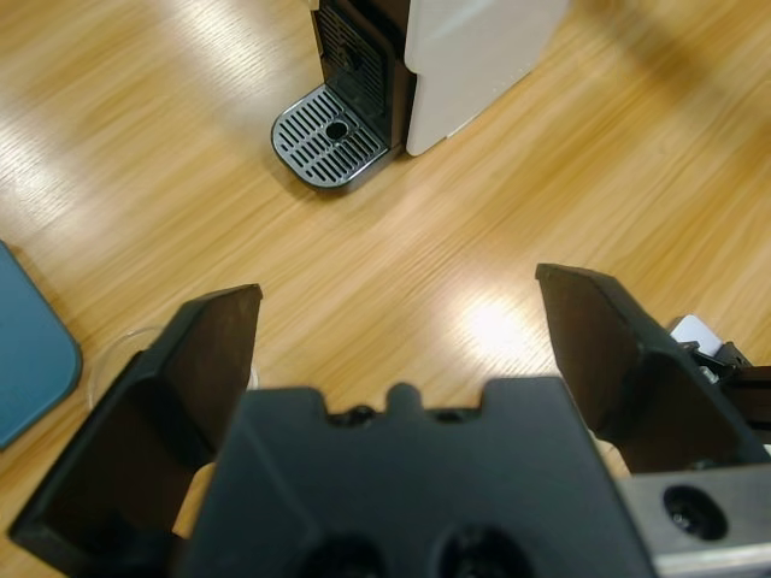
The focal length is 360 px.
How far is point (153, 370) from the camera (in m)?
0.073
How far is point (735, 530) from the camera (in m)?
0.043
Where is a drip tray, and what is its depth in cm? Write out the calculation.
Position in the image: (322, 141)
Edges: (290, 109), (357, 176)
Size in pixels = sqrt((357 - 290)**2 + (176 - 109)**2) = 95 px
True size ~ 8.2 cm
Distance = focal length * true size / size in pixels = 360 * 8.2 / 95 = 31.1 cm
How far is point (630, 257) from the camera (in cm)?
33.5
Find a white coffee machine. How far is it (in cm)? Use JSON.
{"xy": [413, 66], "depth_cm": 22.2}
